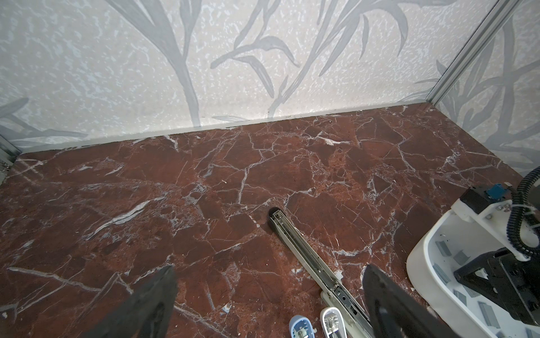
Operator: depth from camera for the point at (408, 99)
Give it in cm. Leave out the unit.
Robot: 66.7
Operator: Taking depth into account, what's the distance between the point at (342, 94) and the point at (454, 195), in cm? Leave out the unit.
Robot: 36.0
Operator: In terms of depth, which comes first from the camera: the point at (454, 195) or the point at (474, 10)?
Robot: point at (454, 195)
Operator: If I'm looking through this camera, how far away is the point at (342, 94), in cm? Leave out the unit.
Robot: 57.3
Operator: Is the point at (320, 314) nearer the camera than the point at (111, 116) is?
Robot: yes
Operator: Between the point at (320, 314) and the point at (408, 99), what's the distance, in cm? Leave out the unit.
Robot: 72.1
